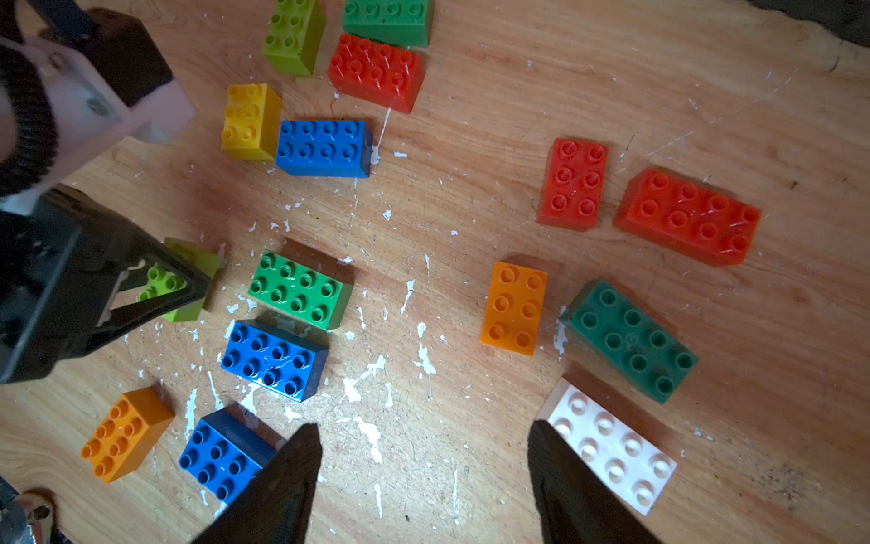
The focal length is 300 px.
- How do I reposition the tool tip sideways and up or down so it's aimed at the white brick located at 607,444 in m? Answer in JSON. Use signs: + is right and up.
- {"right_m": 0.099, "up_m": -0.069}
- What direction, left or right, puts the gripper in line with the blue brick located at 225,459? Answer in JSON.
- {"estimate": "left"}
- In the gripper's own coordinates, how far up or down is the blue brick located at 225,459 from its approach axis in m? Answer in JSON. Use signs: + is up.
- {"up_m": -0.109}
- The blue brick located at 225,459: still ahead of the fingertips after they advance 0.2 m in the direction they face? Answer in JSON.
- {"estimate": false}
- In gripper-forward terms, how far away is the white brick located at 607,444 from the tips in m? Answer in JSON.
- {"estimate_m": 0.047}
